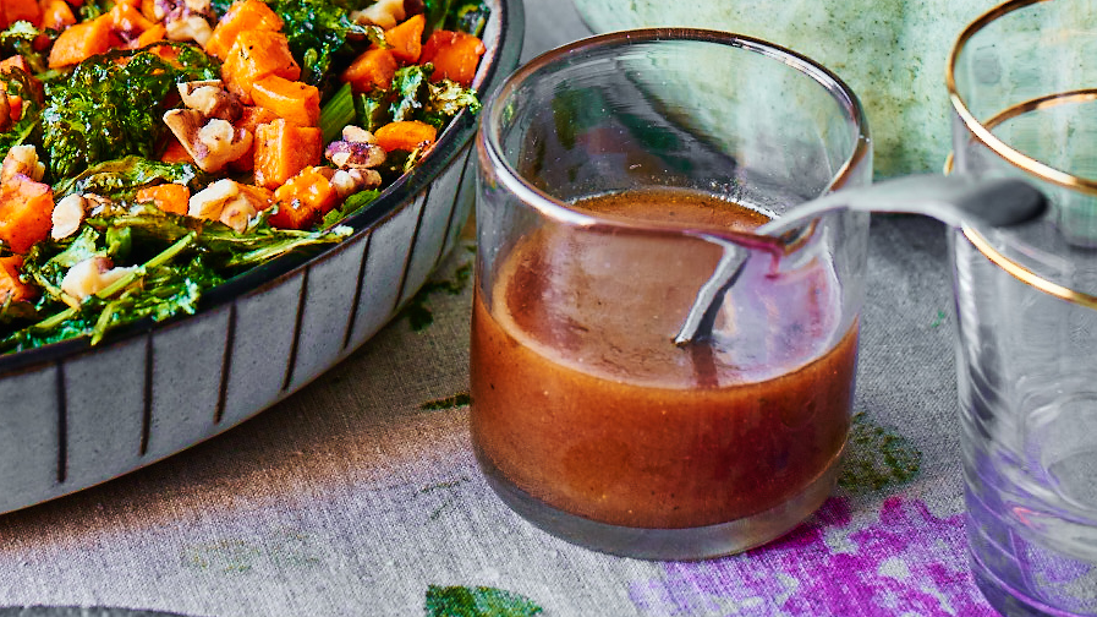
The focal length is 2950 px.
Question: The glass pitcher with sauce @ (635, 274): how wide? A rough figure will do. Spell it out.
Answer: Sixty-nine millimetres.

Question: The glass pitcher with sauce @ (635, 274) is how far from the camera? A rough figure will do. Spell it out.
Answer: Five hundred fourteen millimetres.

